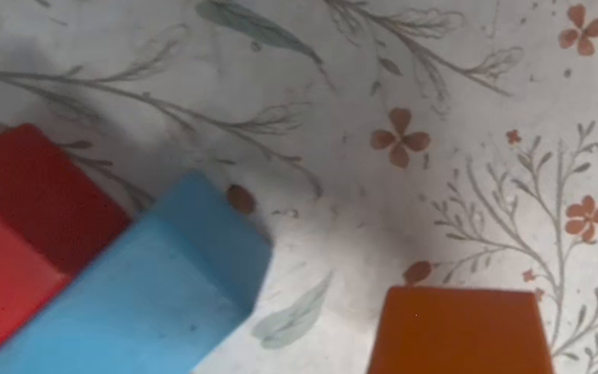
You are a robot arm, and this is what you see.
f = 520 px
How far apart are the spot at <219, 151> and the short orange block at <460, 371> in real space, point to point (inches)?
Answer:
3
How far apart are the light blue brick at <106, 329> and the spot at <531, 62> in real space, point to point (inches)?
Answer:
4
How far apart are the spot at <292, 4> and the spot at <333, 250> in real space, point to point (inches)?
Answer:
2
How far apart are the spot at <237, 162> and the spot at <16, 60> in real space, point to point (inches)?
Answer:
2
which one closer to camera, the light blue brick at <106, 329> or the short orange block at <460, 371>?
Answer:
short orange block
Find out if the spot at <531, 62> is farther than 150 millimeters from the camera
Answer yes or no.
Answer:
No
